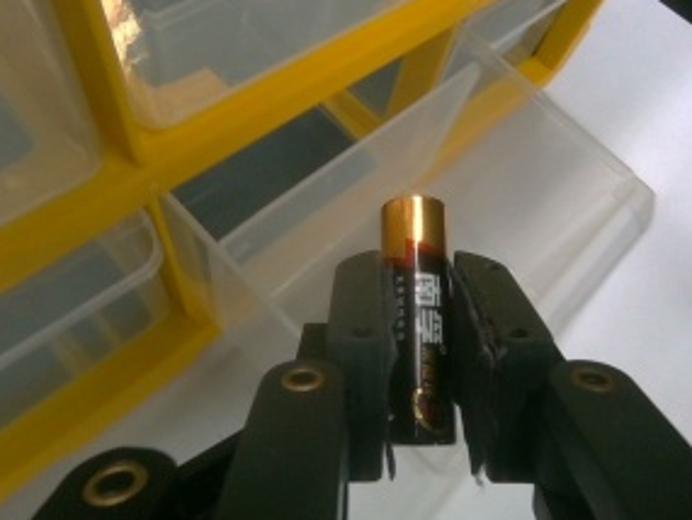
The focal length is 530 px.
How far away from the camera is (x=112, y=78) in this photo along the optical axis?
0.10 metres

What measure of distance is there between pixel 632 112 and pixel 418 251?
0.995 ft

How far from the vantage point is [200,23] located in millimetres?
121

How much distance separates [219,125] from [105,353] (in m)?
0.11

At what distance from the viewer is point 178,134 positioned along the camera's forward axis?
0.12 meters

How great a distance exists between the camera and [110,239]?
0.13 meters

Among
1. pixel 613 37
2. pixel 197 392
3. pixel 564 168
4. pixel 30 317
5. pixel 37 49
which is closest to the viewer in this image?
pixel 37 49

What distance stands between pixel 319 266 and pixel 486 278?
0.539 feet

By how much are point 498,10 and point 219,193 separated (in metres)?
0.14

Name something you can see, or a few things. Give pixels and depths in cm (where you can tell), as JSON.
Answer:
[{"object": "battery", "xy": [418, 312], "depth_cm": 8.6}, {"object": "pulled-out clear drawer", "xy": [530, 181]}]

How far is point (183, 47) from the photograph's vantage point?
0.12 m

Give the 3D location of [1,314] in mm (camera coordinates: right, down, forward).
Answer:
(-75, 12, 117)

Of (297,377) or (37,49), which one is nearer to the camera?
(297,377)

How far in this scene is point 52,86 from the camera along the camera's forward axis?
0.318ft

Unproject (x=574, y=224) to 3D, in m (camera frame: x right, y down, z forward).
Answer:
(0.124, -0.019, 0.282)

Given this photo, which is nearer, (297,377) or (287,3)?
(297,377)

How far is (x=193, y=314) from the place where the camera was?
0.655ft

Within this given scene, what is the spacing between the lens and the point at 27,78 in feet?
0.31
